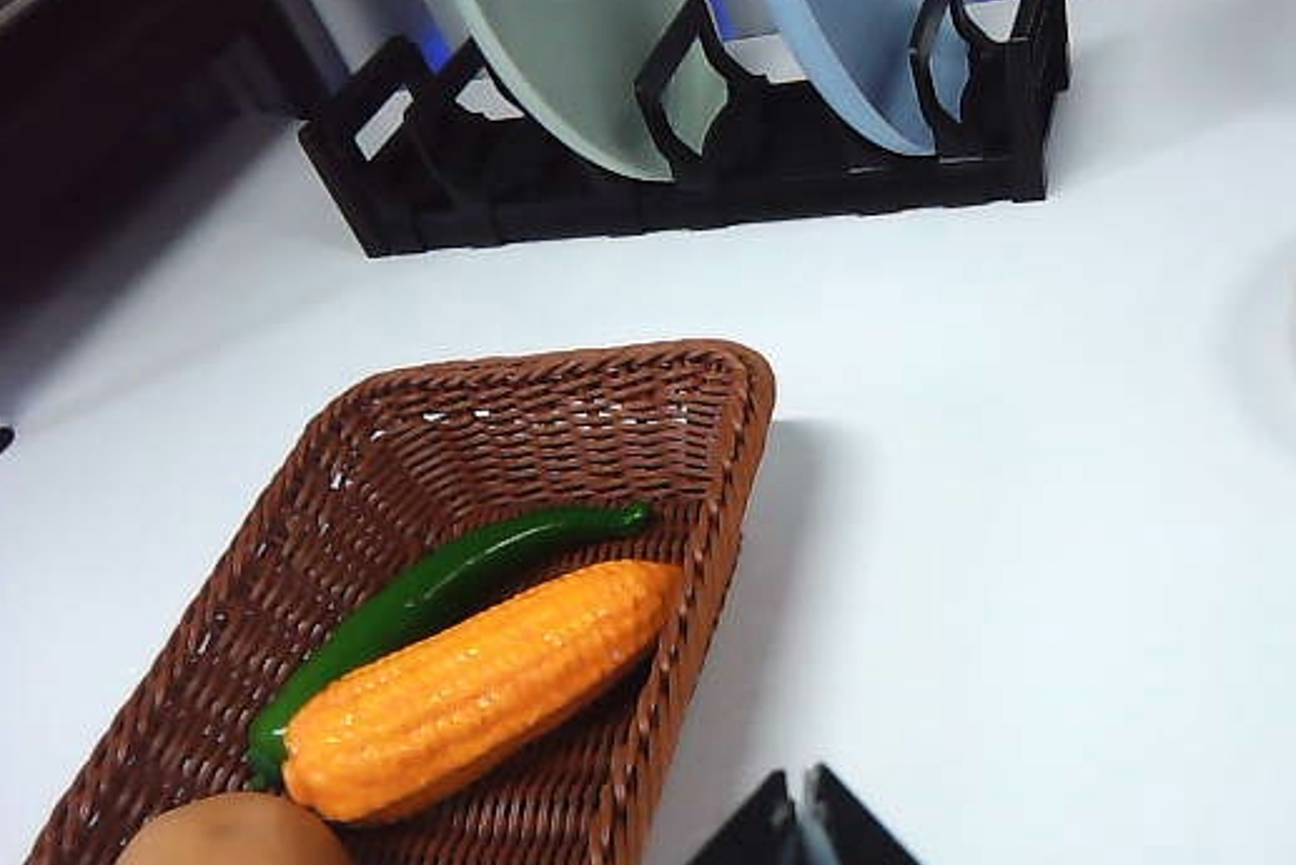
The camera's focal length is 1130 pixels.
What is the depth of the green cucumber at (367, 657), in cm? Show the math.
True span ≈ 14.1 cm
Endpoints: (249, 740), (584, 507)
Span in the image = √((584 − 249)² + (740 − 507)²) = 408 px
Distance = focal length × true span ÷ span in the image = 1130 × 14.1 ÷ 408 = 39.1 cm
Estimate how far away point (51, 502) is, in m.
0.602
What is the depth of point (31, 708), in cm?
49.1
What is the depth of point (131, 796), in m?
0.363
